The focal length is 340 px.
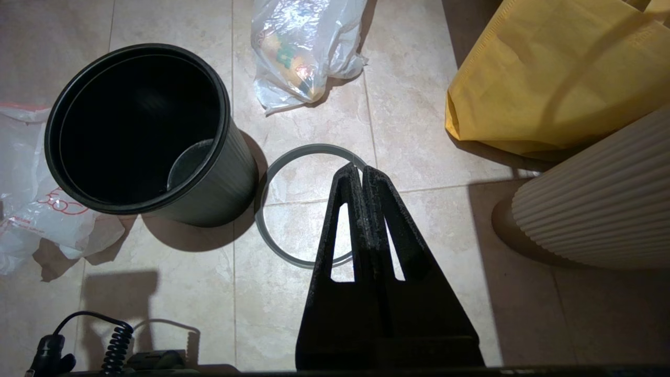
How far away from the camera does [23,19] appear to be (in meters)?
0.836

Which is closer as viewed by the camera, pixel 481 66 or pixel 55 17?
pixel 481 66

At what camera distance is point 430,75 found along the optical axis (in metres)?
0.761

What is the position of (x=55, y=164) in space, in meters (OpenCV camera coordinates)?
(-0.371, -0.037, 0.444)

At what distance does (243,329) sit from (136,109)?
0.438 metres

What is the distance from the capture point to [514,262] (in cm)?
65.1

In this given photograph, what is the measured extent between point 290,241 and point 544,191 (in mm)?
451

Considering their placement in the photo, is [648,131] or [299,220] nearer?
[648,131]

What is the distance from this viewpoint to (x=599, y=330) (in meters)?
0.613

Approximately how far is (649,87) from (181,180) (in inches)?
30.91

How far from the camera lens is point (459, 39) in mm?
781

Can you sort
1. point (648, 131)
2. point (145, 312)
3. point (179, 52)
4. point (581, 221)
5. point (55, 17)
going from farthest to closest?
point (55, 17), point (145, 312), point (179, 52), point (581, 221), point (648, 131)

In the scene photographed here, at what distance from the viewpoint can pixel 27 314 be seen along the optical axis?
65.8 centimetres

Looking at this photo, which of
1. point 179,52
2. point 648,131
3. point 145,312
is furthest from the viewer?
point 145,312

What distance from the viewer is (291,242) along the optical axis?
2.227ft

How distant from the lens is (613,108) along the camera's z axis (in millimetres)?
466

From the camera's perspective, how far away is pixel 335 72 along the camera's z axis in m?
0.711

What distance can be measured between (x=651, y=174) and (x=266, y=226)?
58.5 cm

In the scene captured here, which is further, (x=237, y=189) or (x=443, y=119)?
(x=443, y=119)

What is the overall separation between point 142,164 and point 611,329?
36.30 inches

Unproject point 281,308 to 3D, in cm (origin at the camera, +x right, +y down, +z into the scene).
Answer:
(-10.3, 22.2, 64.3)

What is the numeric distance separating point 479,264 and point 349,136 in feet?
1.205

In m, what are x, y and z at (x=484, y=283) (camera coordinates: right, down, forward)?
(0.283, 0.174, 0.642)
